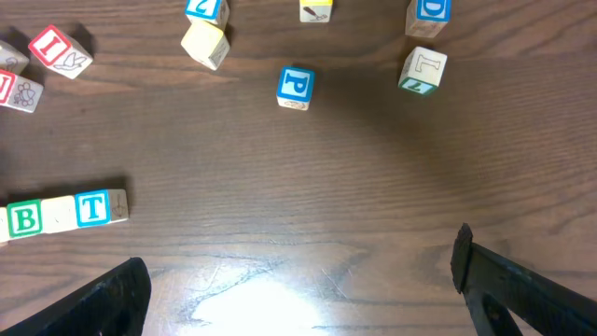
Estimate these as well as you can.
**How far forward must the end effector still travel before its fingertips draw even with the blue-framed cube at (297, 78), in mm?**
around 210 mm

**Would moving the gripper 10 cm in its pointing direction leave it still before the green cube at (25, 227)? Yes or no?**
yes

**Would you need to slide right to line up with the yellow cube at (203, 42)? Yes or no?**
no

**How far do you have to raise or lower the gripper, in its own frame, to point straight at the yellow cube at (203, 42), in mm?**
60 mm up

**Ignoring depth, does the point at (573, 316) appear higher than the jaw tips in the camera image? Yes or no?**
no

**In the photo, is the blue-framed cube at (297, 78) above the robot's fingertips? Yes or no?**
yes

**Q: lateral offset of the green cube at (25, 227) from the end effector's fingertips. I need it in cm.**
23.9 cm left

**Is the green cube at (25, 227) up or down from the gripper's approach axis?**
down

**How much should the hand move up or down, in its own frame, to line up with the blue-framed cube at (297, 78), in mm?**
30 mm up

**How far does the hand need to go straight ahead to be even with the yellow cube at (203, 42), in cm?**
around 22.7 cm

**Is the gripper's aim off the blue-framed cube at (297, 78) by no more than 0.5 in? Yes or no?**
no

